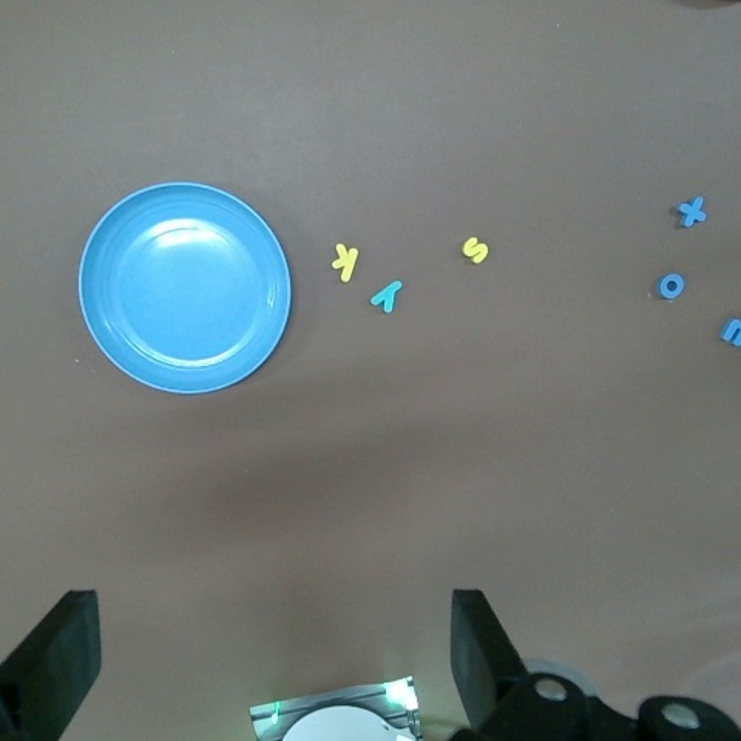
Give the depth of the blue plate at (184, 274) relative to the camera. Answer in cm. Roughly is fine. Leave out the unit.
58
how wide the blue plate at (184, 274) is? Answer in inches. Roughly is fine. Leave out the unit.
8
